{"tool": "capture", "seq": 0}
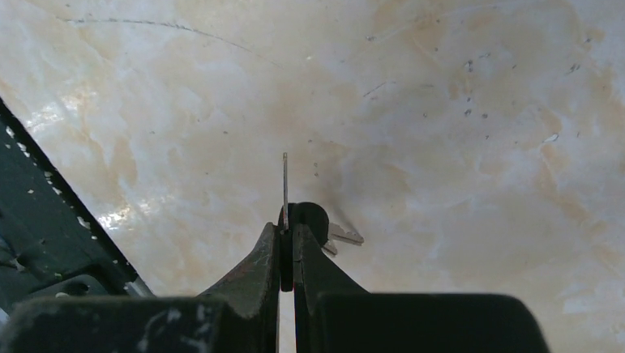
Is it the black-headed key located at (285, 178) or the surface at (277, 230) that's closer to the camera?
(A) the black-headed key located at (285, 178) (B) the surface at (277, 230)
(B) the surface at (277, 230)
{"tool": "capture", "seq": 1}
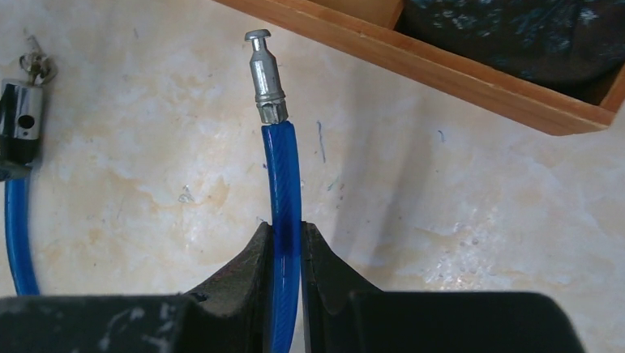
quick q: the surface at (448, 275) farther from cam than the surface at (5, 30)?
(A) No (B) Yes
(A) No
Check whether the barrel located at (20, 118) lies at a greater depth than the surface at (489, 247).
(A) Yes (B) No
(A) Yes
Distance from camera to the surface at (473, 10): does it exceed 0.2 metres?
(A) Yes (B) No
(B) No
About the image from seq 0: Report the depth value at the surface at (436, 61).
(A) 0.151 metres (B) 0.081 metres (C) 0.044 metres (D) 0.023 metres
(A) 0.151 metres
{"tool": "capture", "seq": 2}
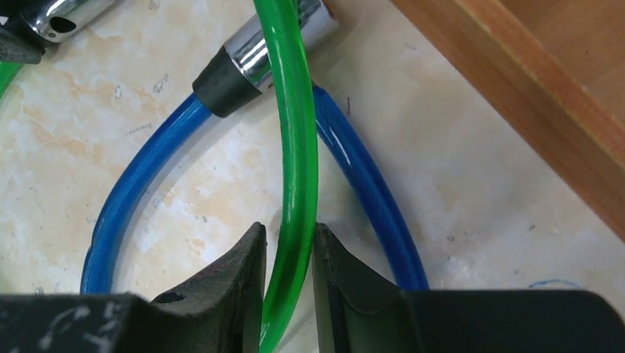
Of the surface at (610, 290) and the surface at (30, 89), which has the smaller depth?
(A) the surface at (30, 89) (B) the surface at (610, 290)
(B) the surface at (610, 290)
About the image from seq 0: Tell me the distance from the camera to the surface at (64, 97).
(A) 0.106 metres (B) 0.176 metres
(B) 0.176 metres
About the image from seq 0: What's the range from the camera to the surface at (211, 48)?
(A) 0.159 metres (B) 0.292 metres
(A) 0.159 metres
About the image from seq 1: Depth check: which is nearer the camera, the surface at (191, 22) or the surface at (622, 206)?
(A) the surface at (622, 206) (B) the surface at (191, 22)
(A) the surface at (622, 206)
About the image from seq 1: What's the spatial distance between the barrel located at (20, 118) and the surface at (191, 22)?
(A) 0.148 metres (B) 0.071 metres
(A) 0.148 metres
